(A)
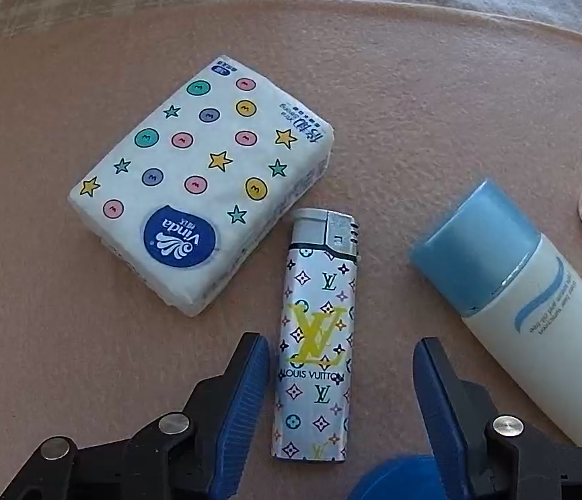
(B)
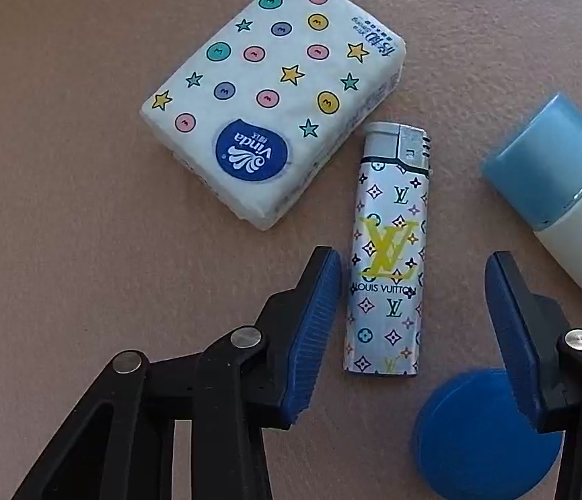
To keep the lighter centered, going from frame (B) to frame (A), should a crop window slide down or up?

down

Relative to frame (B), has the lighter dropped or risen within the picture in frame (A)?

dropped

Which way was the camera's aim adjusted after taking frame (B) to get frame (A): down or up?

up

